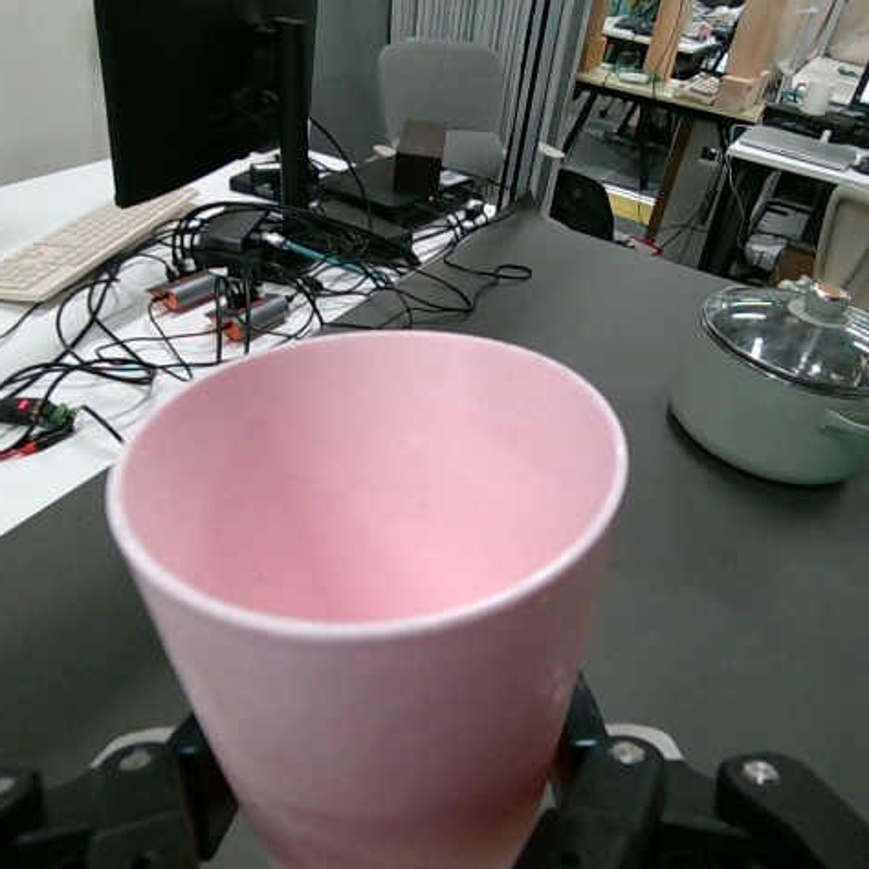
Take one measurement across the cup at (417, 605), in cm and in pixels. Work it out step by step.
Physical span ~ 5.5 cm
Opposite edges: (145, 605), (593, 605)
Span in the image = 593 - 145 = 448 px
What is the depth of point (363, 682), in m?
0.08
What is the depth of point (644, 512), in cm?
73.7
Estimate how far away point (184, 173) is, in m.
0.90
